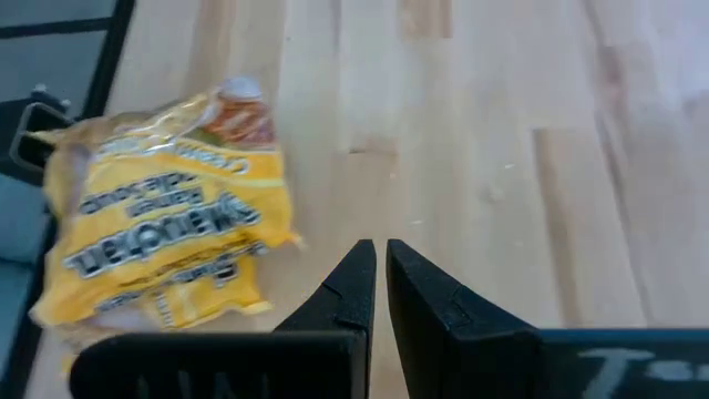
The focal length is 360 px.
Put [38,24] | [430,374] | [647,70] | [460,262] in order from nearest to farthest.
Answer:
[430,374] < [460,262] < [647,70] < [38,24]

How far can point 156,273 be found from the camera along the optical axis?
174 millimetres

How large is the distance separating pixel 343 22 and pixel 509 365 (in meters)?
0.287

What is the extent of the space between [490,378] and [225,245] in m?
0.157

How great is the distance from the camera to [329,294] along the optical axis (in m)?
0.072

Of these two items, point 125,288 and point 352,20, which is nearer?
point 125,288

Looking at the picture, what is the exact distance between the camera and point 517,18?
0.866 feet

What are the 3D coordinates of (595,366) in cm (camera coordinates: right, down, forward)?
(2.5, 1.7, 3.6)

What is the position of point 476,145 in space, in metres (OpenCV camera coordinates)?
(0.080, -0.036, 0.233)

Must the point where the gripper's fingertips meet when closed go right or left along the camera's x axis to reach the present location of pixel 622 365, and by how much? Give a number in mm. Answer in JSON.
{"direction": "right", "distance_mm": 17}

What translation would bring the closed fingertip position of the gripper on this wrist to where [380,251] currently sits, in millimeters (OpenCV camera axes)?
(6, 11, 108)

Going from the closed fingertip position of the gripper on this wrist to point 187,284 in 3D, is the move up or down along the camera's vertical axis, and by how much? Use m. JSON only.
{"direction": "down", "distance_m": 0.024}

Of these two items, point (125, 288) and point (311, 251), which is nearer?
point (125, 288)

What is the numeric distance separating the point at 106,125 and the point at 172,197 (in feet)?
0.181

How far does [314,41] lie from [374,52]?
0.160 ft

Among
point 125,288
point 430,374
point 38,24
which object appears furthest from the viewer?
point 38,24

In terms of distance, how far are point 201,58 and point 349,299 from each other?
0.279m

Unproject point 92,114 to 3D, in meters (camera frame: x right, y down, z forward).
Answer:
(-0.201, -0.067, 0.278)

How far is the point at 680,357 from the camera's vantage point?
3.6 centimetres

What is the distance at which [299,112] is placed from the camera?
0.844 ft

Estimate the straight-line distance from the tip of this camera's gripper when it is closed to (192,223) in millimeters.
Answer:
109

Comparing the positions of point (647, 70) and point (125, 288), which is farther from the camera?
point (647, 70)

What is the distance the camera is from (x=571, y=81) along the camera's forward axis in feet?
0.792

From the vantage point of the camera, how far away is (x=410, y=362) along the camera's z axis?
8.2 centimetres

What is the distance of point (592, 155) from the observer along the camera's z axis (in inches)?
8.77

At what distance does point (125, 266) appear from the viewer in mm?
169

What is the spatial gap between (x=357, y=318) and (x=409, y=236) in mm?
159
